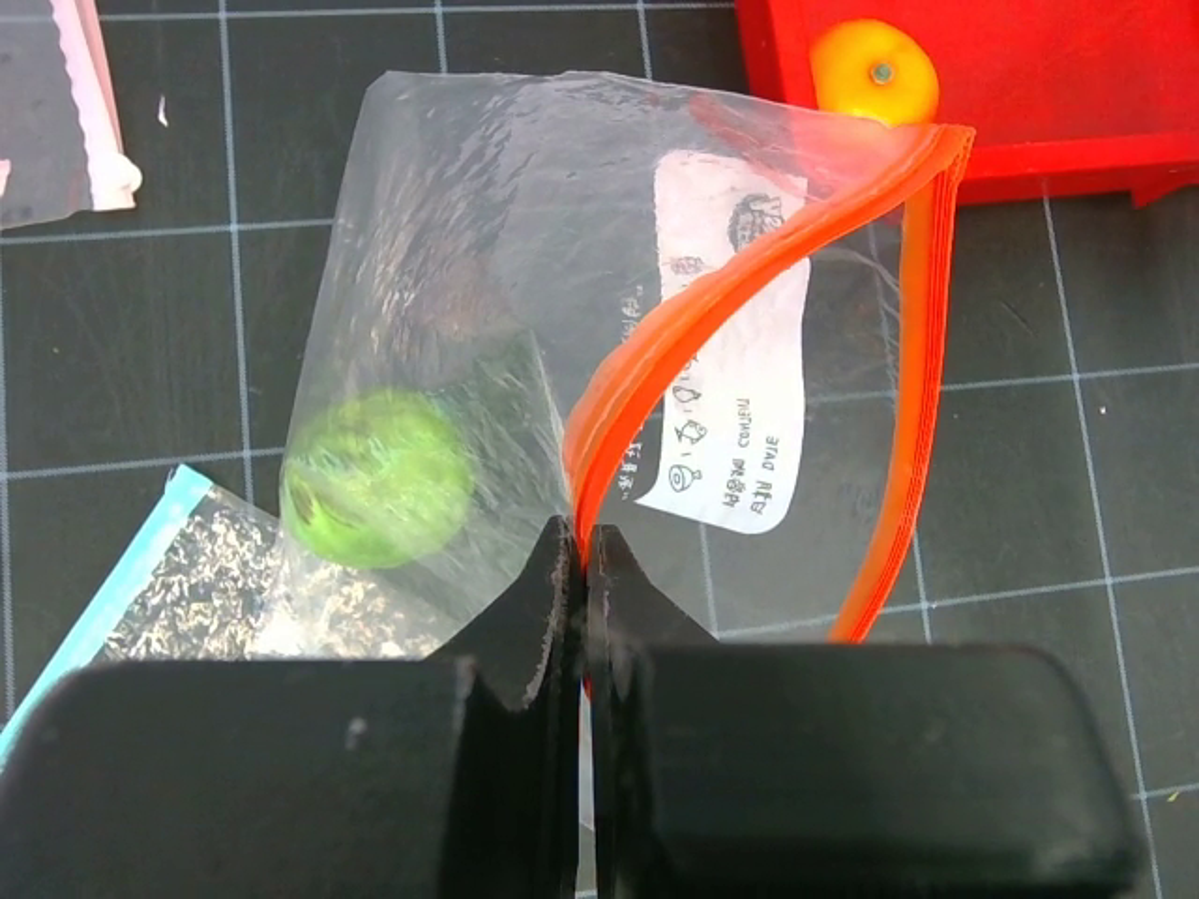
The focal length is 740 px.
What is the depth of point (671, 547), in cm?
35.1
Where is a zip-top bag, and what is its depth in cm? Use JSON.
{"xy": [469, 225], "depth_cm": 30.7}
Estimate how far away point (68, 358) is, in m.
0.326
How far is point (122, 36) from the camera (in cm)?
34.4
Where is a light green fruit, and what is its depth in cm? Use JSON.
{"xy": [375, 476], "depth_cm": 30.6}
